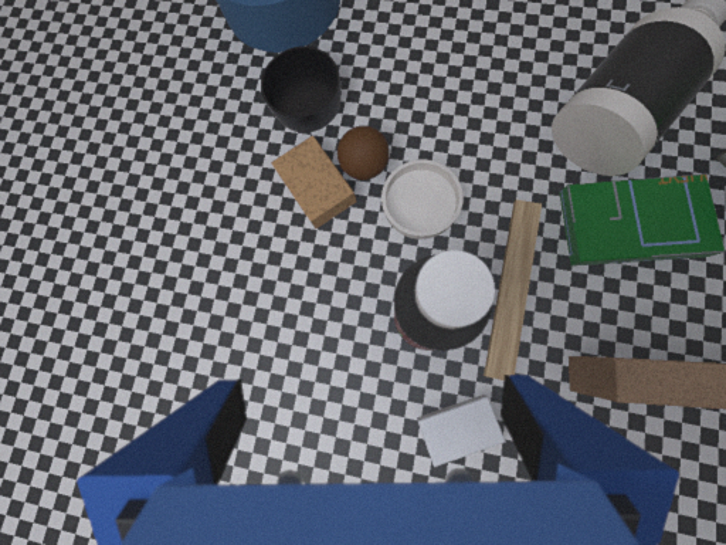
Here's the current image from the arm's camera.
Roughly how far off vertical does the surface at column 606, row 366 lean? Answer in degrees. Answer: 0 degrees.
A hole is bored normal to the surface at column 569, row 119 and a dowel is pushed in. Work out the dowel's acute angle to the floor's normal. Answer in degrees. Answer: 90 degrees.
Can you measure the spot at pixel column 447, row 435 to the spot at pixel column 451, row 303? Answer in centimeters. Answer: 14.7 centimetres.
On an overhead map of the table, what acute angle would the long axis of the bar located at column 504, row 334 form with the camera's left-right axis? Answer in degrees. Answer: 77 degrees.
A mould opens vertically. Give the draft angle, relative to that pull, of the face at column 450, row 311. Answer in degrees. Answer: 90 degrees.
